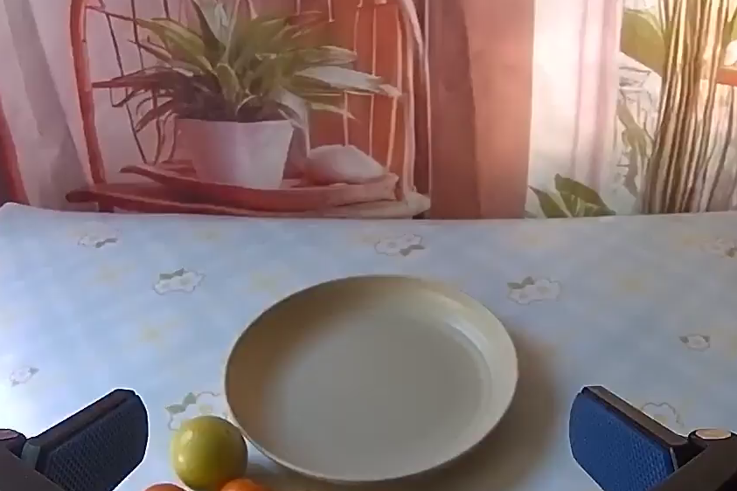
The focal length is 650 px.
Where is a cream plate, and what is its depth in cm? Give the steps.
Pixel: (361, 376)
Edge pixels: (227, 398), (516, 357)
Size in pixels = sqrt((516 - 227)^2 + (398 - 357)^2) = 292 px
Physical size: about 19.6 cm
Distance from the camera = focal length * physical size / size in pixels = 650 * 19.6 / 292 = 43.6 cm
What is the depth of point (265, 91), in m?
0.689
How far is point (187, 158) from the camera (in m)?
0.755
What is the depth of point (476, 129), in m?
0.693
